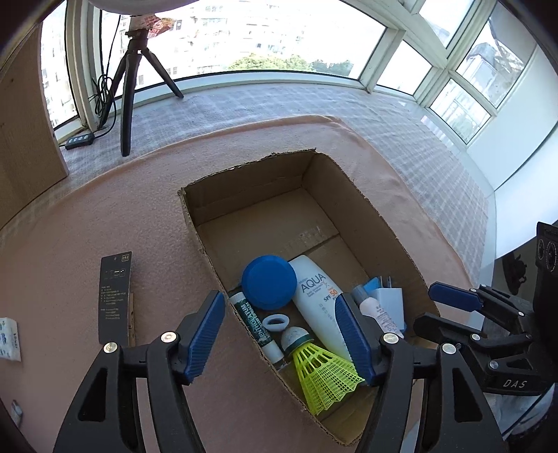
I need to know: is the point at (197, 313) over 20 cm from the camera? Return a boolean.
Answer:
False
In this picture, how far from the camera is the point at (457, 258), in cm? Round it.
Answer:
33 cm.
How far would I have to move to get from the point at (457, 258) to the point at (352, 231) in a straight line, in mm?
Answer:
292 mm.
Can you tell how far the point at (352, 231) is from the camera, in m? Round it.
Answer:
0.24 m.
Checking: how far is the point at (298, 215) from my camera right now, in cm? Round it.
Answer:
25 cm.
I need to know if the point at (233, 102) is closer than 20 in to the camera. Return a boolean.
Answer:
True
